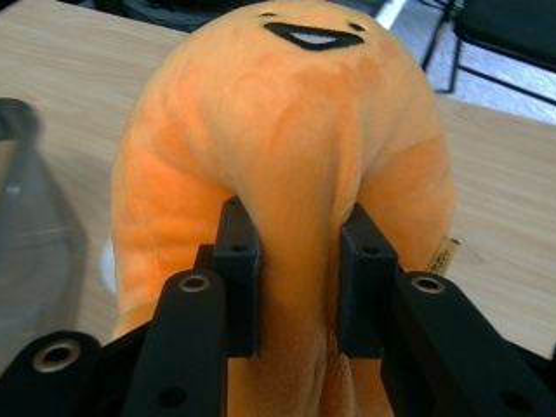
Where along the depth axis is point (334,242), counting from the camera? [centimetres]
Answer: 9.4 centimetres
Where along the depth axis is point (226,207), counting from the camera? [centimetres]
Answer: 10.5 centimetres
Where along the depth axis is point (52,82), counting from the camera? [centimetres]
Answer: 45.7 centimetres
